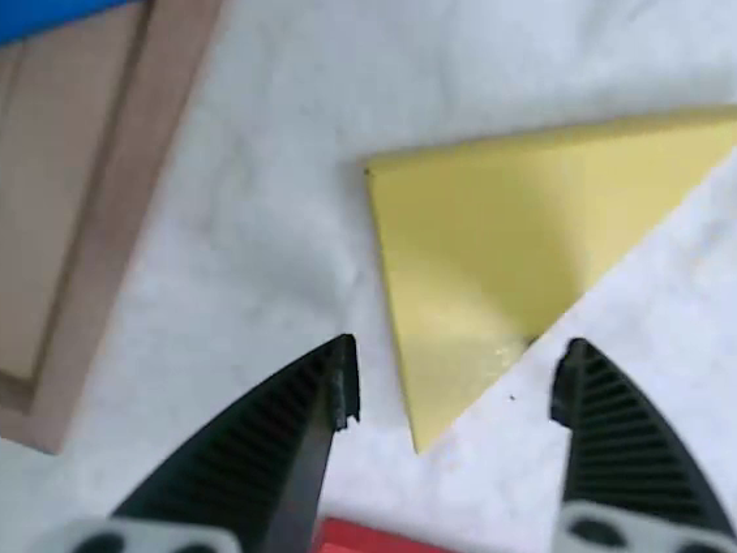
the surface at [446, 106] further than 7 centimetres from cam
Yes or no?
yes
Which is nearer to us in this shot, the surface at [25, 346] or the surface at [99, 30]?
surface at [99, 30]
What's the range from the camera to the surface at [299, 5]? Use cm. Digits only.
10
